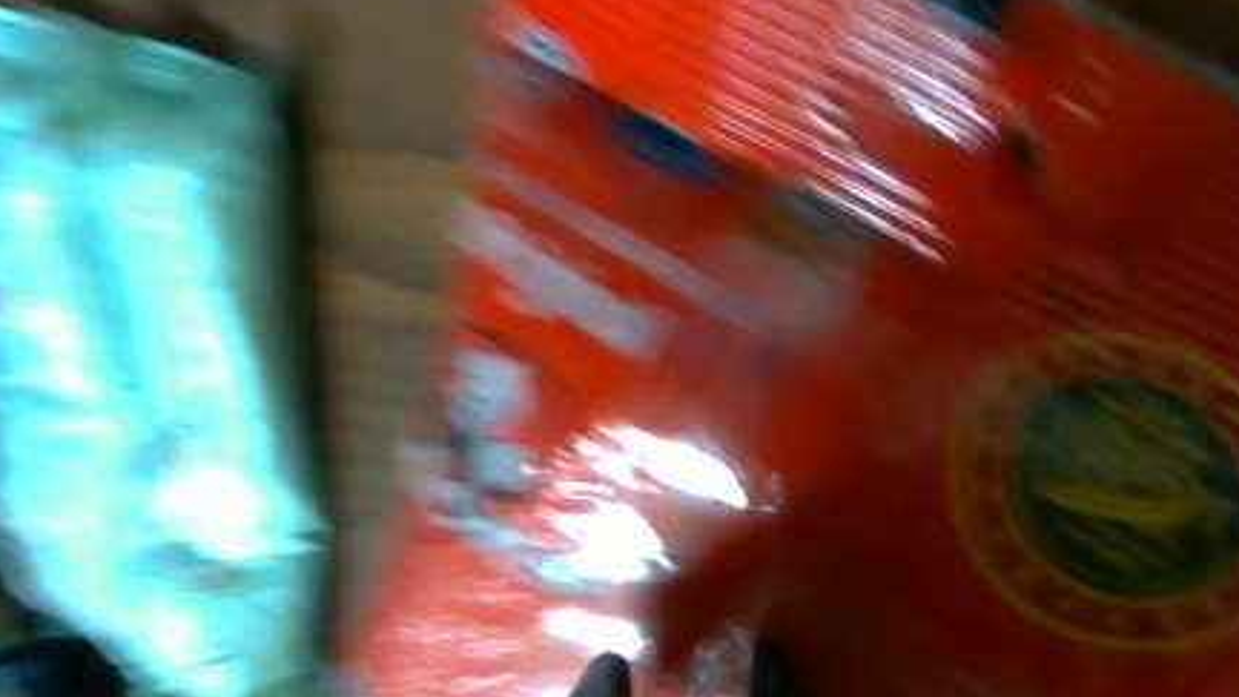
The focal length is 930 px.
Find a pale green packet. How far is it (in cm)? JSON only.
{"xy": [116, 230], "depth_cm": 14.6}
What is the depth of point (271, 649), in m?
0.167
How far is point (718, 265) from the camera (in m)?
0.087
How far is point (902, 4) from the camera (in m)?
0.081
